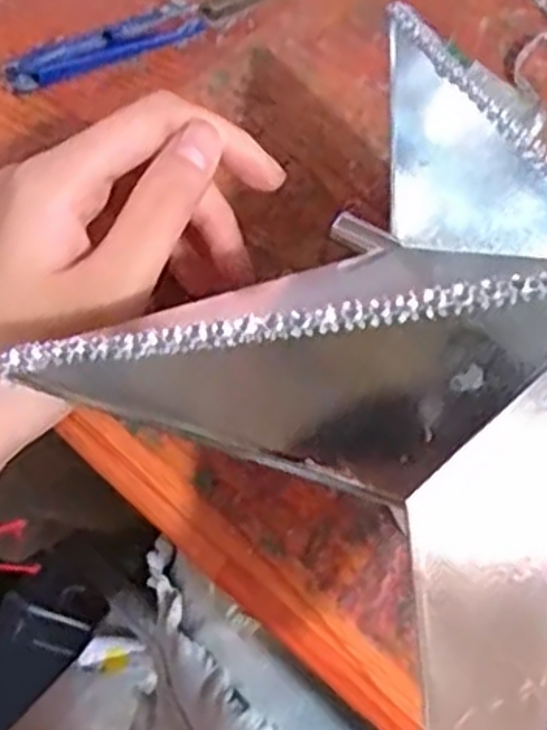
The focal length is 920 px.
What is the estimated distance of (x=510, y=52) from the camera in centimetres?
37.3

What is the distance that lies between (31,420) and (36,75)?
0.533ft

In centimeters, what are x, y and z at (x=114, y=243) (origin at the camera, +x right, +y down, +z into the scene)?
(-4.4, -3.4, 25.6)

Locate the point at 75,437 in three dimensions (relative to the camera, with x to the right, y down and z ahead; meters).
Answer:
(-0.060, 0.022, 0.278)

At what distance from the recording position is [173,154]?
260 millimetres

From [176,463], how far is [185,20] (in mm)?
193

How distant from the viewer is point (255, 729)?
345 millimetres

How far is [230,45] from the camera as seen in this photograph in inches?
14.67

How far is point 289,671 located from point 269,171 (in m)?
0.201

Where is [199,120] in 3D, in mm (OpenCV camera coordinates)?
(-21, -70, 268)

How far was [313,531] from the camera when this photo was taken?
0.265 metres

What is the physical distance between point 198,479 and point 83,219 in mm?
82

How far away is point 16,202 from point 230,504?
10.5cm

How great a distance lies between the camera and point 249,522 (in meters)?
0.268

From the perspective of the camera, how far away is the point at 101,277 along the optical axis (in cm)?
25.4

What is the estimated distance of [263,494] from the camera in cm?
27.1

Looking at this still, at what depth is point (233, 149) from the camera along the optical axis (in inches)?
10.67
